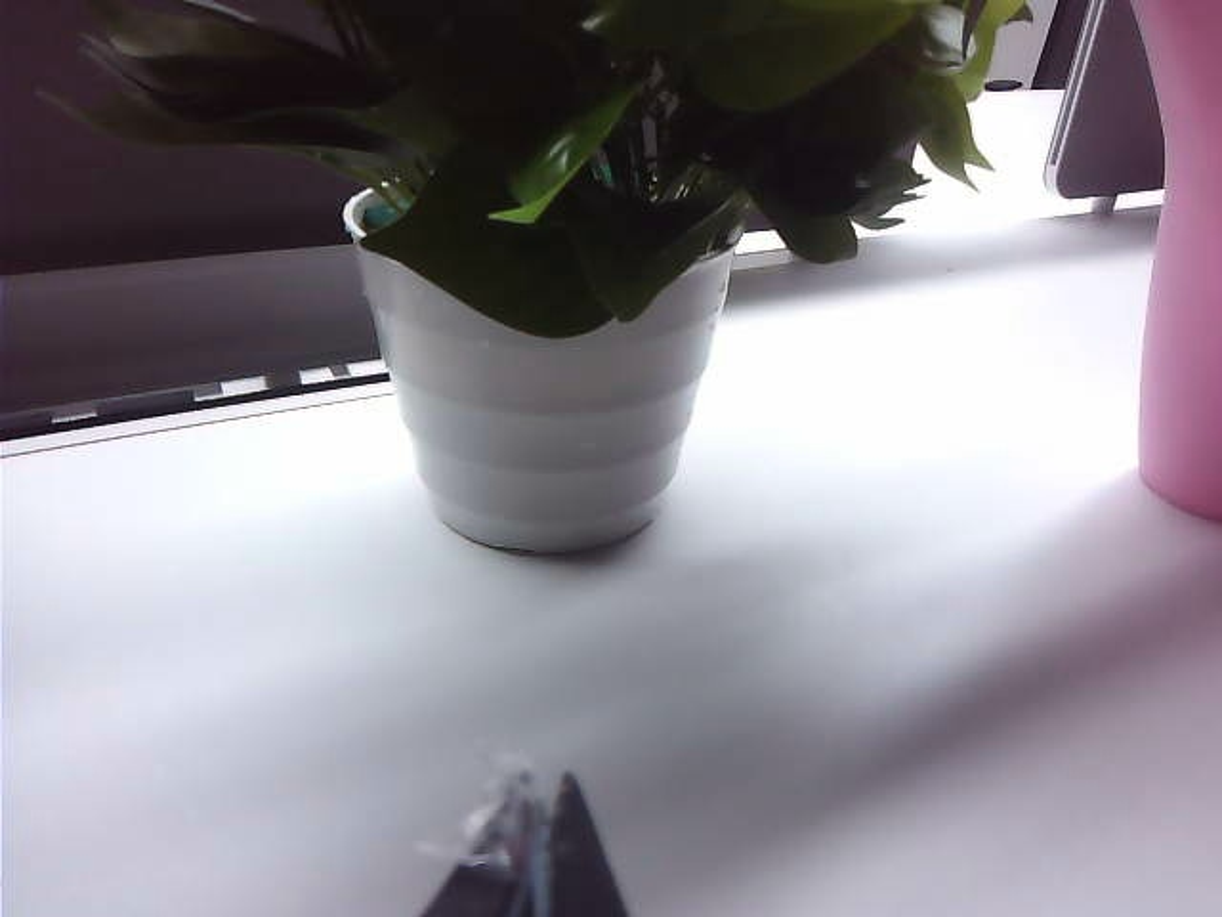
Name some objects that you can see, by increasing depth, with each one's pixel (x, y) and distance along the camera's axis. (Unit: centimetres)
- potted green plant: [547, 224], 23.4 cm
- dark flat panel device: [1108, 138], 87.9 cm

